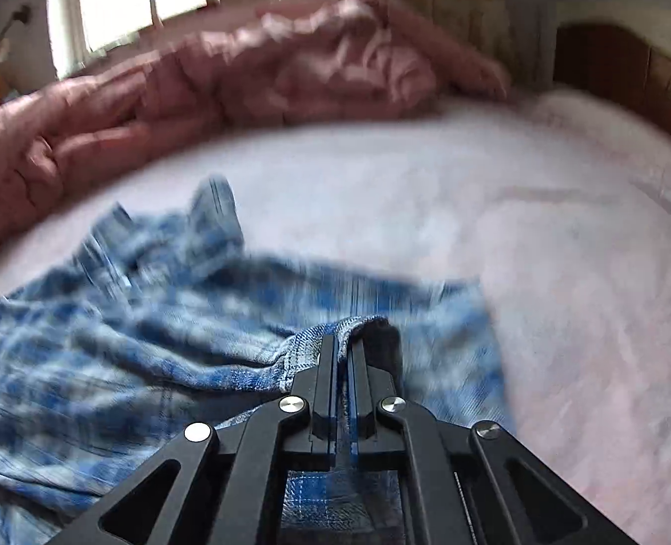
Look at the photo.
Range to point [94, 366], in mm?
151
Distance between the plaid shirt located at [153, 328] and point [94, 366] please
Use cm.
5.5
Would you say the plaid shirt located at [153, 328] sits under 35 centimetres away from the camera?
yep
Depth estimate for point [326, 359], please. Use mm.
102
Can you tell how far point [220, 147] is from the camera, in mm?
470
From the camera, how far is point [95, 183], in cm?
41.7
